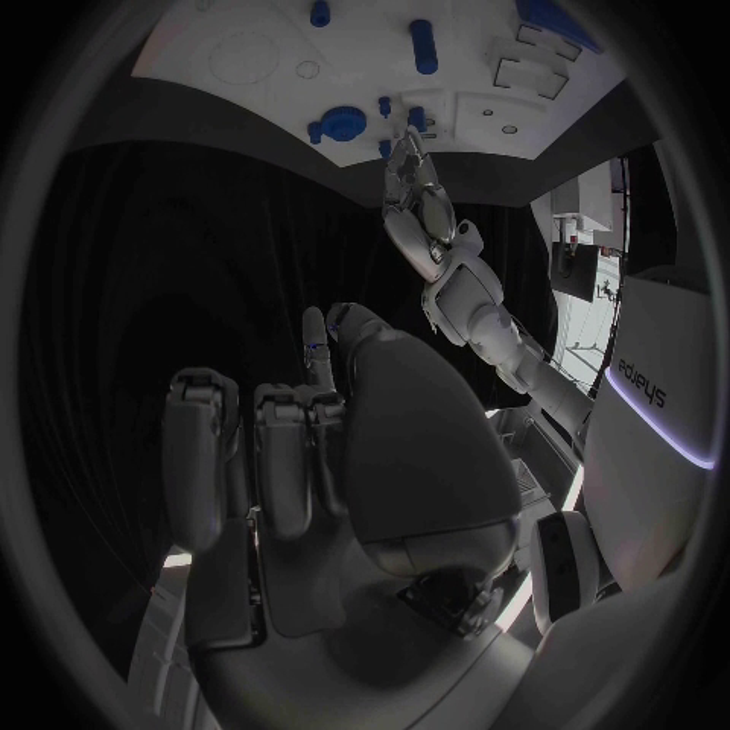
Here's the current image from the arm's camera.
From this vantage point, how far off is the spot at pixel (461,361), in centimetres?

119.1

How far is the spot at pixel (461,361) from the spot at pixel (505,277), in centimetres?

56.2

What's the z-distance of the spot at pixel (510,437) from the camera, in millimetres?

2595

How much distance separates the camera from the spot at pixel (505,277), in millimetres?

1108

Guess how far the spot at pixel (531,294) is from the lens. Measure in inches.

45.0

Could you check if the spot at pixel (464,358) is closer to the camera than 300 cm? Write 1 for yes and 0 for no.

1

